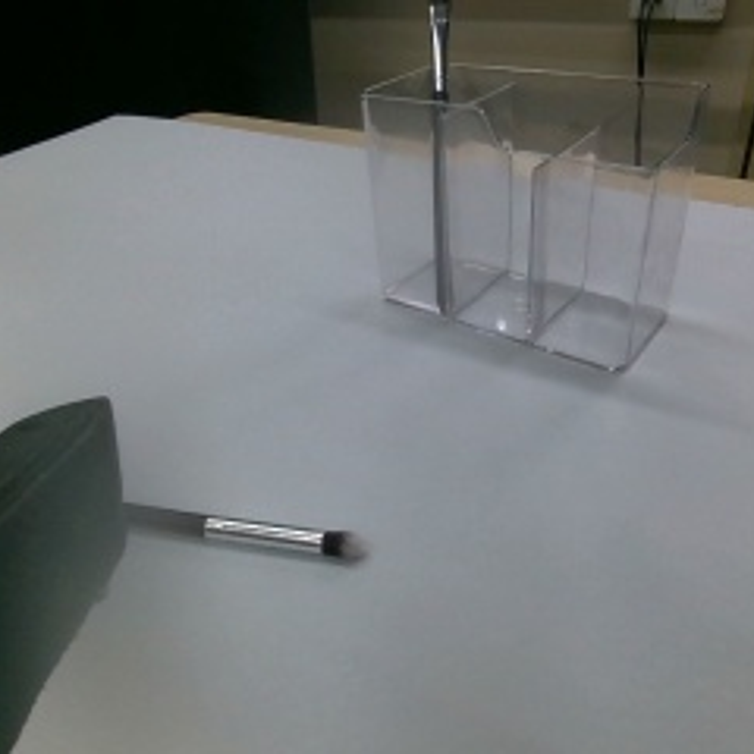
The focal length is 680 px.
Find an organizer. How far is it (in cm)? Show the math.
Pixel: (563, 259)
Opposite edges: (376, 204), (683, 228)
Size in pixels = √((683 − 376)² + (228 − 204)²) = 308 px
True size ≈ 13.0 cm
Distance from the camera = focal length × true size ÷ size in pixels = 680 × 13.0 ÷ 308 = 28.7 cm
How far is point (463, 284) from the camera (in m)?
0.30
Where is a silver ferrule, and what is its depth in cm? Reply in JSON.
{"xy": [227, 529], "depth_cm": 22.4}
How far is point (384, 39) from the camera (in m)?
1.62
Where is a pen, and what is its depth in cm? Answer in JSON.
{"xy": [337, 545], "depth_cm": 21.3}
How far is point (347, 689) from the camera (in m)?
0.18
